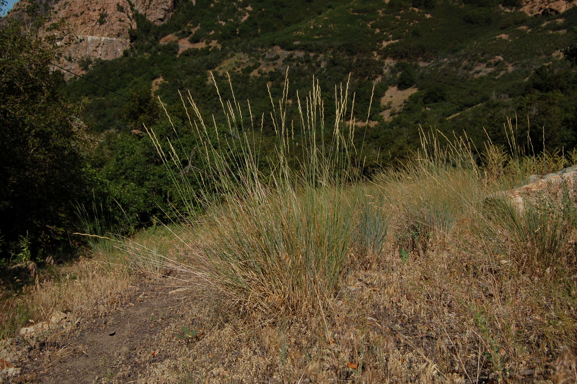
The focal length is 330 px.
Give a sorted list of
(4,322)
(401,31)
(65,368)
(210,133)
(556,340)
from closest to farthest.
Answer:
(556,340) < (65,368) < (4,322) < (210,133) < (401,31)

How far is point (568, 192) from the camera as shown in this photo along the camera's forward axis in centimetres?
280

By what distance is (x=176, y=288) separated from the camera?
137 inches

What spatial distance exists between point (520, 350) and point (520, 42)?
130 feet

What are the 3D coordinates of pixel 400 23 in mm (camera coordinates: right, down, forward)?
(14362, -21525, 42312)

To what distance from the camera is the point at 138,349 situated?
91.2 inches

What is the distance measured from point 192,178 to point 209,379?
24.8 ft

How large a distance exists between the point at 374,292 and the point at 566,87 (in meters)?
25.0

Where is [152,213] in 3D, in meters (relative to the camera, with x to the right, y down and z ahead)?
(-3.87, 0.61, 9.39)

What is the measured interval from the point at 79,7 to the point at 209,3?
73.0 feet

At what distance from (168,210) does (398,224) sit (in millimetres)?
6919

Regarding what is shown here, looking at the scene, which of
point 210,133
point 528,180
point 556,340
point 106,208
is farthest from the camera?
point 210,133

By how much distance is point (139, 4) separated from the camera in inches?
2409

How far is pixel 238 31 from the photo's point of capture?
47125 mm

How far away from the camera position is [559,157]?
19.6ft

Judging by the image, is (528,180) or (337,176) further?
(528,180)

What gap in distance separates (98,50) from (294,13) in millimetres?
29861

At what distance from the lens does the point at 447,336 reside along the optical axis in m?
1.87

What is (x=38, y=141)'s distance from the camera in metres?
5.82

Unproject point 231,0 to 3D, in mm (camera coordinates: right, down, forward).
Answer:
(-9620, -31976, 55406)

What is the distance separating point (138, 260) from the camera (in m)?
4.20

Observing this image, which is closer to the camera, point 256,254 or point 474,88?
point 256,254

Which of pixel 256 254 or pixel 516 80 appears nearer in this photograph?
pixel 256 254
